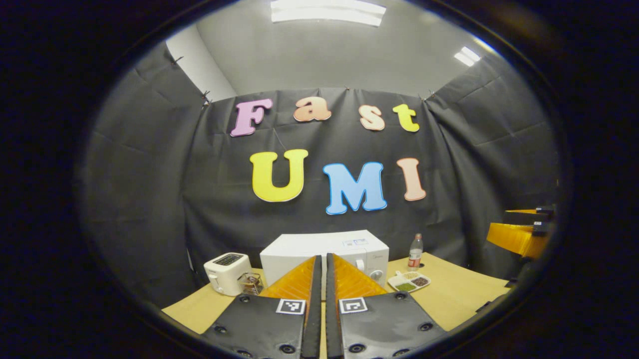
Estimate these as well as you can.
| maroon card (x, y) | Not in the image. |
